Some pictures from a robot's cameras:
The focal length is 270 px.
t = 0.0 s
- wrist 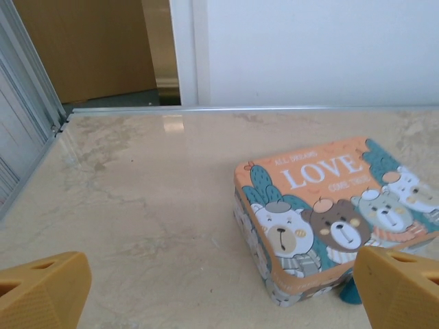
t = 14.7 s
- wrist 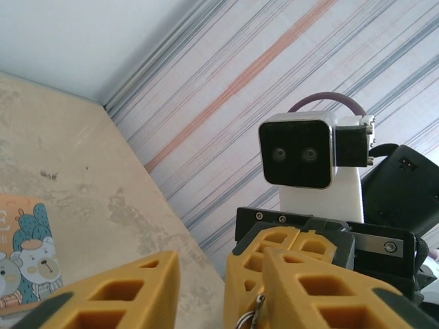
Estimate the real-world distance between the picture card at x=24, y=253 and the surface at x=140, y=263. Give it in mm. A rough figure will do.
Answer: 271
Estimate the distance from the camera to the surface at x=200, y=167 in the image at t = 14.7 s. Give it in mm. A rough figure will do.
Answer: 802
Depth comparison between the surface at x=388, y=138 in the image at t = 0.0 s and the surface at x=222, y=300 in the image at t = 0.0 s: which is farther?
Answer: surface at x=388, y=138 in the image at t = 0.0 s
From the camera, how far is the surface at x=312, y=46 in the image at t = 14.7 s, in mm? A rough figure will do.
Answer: 717
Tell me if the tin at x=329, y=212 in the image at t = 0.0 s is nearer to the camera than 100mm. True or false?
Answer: false
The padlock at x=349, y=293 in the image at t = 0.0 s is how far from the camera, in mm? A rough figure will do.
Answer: 243
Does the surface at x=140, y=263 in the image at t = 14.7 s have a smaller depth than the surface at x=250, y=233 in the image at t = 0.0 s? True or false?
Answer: true
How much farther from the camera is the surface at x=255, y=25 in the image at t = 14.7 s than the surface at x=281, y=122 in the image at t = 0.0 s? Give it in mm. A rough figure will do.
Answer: 303
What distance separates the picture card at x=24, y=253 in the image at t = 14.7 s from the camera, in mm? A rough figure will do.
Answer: 275
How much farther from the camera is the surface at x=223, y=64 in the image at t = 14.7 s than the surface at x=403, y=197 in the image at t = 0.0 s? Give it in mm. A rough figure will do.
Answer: 541
